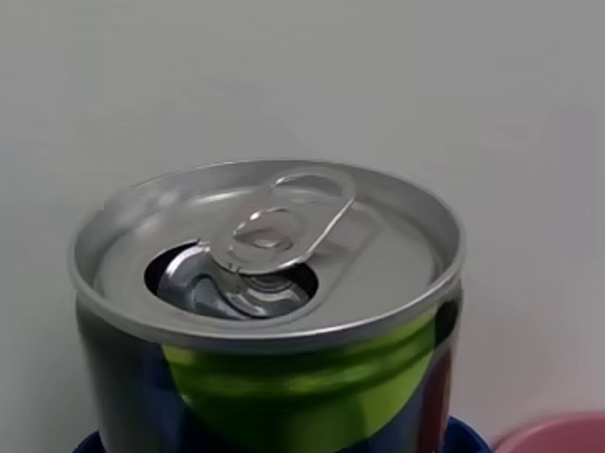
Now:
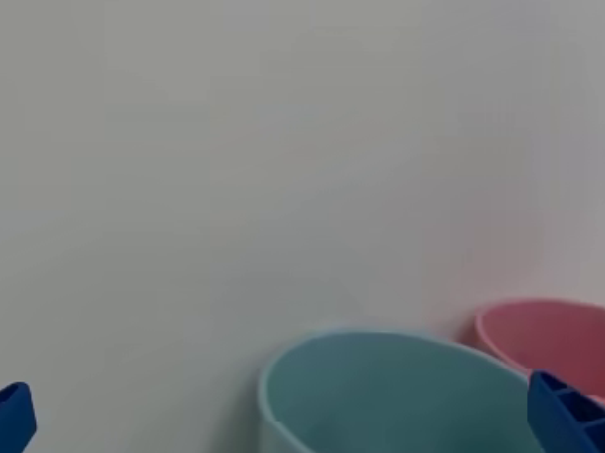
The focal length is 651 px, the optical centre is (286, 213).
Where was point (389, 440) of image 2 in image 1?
out of view
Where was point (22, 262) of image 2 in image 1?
out of view
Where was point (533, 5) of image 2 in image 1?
out of view
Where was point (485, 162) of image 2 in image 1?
[485, 225]
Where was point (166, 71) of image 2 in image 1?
out of view
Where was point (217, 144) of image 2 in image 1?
out of view
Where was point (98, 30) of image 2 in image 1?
out of view
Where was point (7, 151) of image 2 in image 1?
out of view
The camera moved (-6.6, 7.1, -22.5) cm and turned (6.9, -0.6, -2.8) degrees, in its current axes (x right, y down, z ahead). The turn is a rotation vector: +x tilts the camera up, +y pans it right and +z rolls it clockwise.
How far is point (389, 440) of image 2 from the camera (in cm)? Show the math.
Match in image 1: out of view, so can't triangulate
Depth ~ 43.7 cm
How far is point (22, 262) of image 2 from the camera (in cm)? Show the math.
Match in image 1: out of view, so can't triangulate
Depth ~ 31.0 cm
